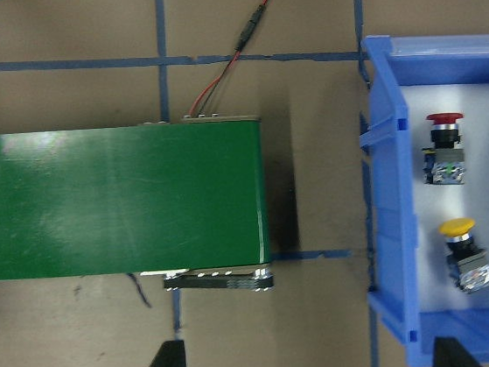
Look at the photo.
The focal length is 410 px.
Does the TCP fall short of the yellow-capped button seen at <457, 227> after 6 in along its heading?
yes
In which direction and by how much should the end effector translate sideways to align with the yellow-capped button seen at <457, 227>, in inches?
right: 7
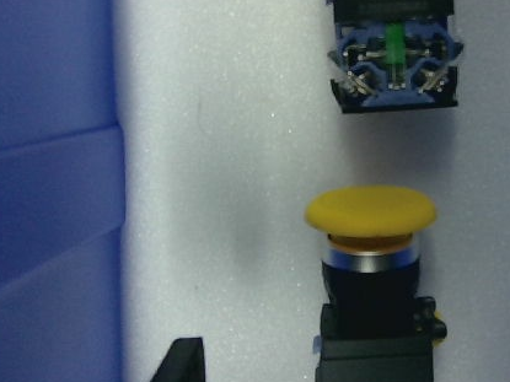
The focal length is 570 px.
Does the TCP fall short of the yellow-capped button seen at <363, 210> after 0.86 in along its heading?
no
